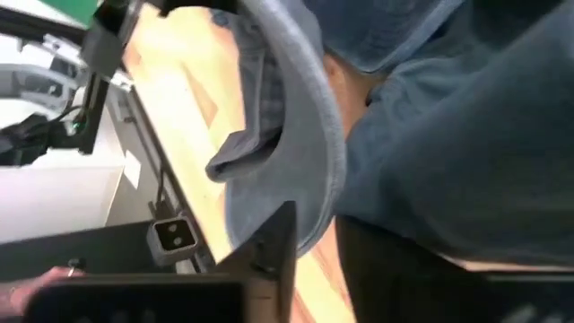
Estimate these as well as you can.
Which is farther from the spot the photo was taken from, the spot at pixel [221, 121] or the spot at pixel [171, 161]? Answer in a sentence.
The spot at pixel [171, 161] sits farther back.
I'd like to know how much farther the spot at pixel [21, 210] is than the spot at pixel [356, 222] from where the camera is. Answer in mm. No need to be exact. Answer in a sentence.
The gap is 2449 millimeters.
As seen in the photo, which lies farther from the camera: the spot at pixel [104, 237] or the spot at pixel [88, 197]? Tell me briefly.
Farther: the spot at pixel [88, 197]
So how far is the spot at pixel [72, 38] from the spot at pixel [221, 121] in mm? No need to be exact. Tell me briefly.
Somewhere around 392 millimeters.
